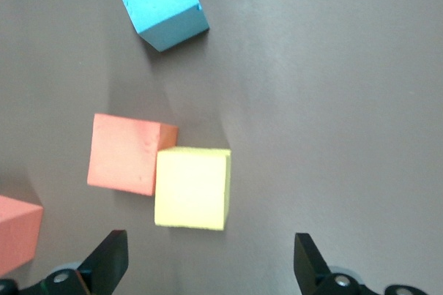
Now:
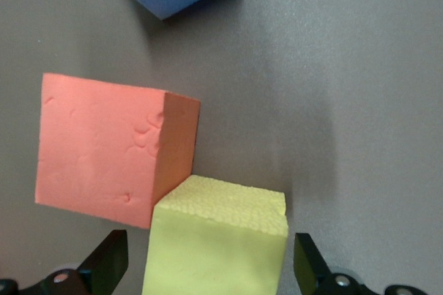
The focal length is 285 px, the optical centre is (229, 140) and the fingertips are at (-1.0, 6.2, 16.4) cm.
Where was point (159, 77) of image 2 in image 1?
[159, 88]
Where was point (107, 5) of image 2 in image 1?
[126, 41]
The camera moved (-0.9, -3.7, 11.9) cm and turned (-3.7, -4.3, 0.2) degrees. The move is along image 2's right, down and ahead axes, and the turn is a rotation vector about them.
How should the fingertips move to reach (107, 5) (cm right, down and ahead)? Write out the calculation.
Same point in image 1: (126, 41)
Lens distortion: small
Without the rotation = (126, 41) rotated by (3.7, 4.3, -0.2) degrees = (147, 23)
Shift in x = 147 − 107 = 40 px
Pixels from centre = 147 − 229 = -82 px
Depth = (focal length × move right − pixels from centre × move ahead) ÷ shift = (285 × (-0.9) − (-82) × 11.9) ÷ 40 = (-256.5 − (-975.8)) ÷ 40 = 719.3 ÷ 40 = 18.0 cm
Right of the camera = (x − centre x) × depth ÷ focal length = (107 − 229) × 18.0 ÷ 285 = -7.7 cm
Down from the camera = (y − centre y) × depth ÷ focal length = (5 − 140) × 18.0 ÷ 285 = -8.5 cm
From the fingertips = (right, down, depth) − fingertips = (-7.7, -8.5, 18.0) − (-1.0, 6.2, 16.4) = (-6.7, -14.7, 1.6) cm
Would closing now pinch that exact spot? no
